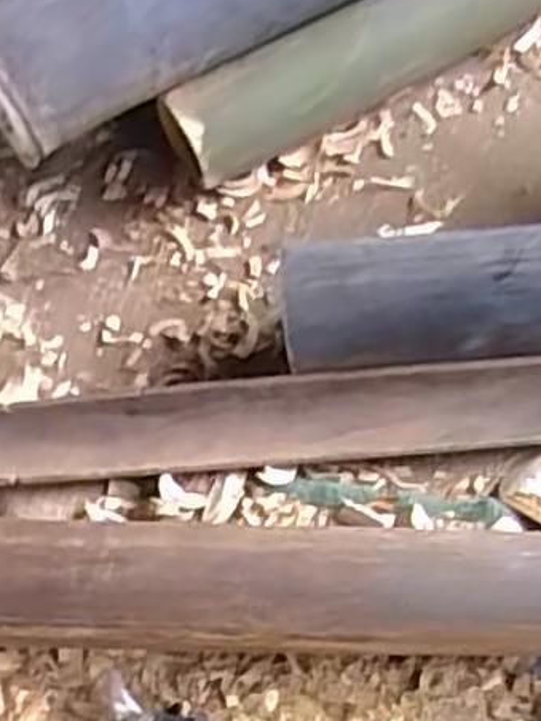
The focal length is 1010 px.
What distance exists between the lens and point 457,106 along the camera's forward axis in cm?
65.3

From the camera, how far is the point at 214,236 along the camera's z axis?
2.109 feet

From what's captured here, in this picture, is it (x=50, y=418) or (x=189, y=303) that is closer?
(x=50, y=418)

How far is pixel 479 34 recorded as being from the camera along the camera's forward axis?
650 mm

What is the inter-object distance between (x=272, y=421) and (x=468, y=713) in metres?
0.188

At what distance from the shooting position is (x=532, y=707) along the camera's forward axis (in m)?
0.451

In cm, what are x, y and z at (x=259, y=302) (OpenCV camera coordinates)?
(-0.5, -3.3, 61.3)

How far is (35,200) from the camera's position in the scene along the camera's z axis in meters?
0.680

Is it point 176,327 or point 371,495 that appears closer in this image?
point 371,495

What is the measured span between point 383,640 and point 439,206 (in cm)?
28.7

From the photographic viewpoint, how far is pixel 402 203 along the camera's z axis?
24.66 inches

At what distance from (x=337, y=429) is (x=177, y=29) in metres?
0.244

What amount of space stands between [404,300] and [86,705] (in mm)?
255

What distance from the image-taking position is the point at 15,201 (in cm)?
68.2

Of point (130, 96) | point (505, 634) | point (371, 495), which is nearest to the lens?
point (505, 634)

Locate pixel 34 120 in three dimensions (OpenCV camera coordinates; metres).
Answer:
(-0.123, -0.125, 0.593)

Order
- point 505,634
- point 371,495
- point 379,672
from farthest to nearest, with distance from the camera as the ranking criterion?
1. point 371,495
2. point 379,672
3. point 505,634

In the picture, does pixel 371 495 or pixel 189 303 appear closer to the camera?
pixel 371 495

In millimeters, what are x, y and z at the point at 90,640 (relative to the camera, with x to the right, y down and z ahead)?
(-82, 129, 467)

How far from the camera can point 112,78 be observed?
59.5 cm

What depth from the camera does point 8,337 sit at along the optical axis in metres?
0.632

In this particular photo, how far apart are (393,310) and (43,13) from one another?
0.243m

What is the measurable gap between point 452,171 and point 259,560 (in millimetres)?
293
